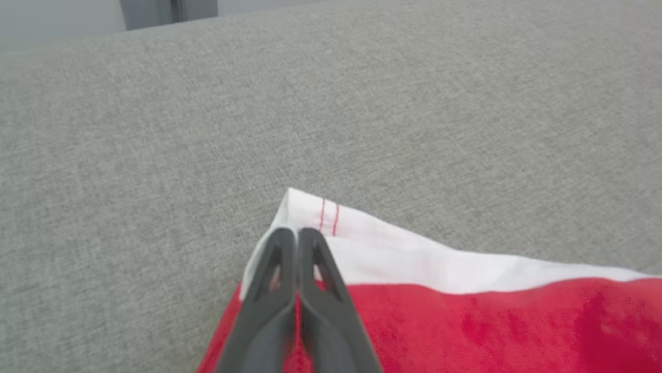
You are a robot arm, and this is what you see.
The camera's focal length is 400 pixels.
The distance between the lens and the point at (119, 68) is 188 mm.
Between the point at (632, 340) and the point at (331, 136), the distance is 125 mm.
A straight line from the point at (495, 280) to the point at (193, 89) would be 150 mm long.
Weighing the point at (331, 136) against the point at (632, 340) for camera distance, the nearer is the point at (632, 340).
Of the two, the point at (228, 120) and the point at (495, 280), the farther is the point at (228, 120).
